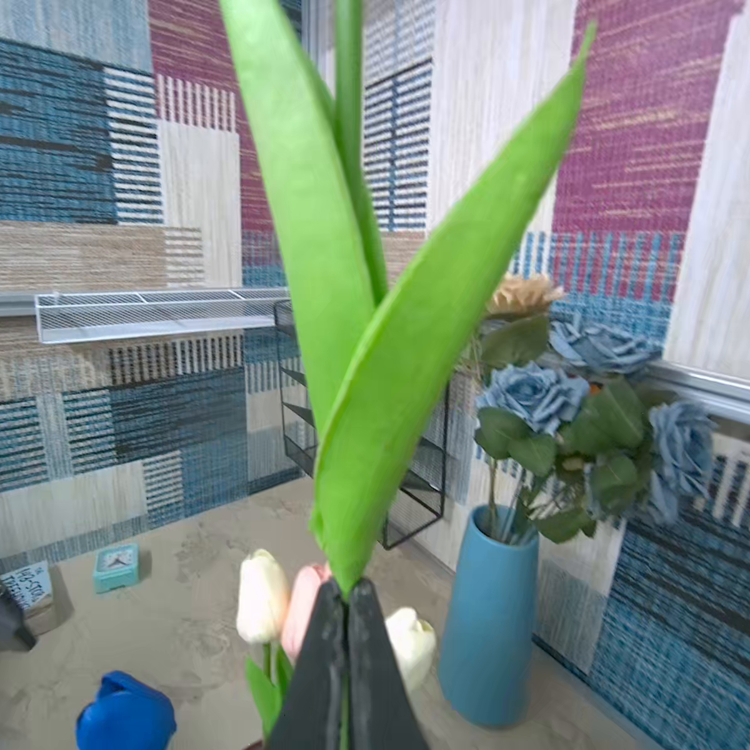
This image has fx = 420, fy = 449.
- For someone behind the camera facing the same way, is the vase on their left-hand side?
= no
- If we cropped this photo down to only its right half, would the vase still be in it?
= yes
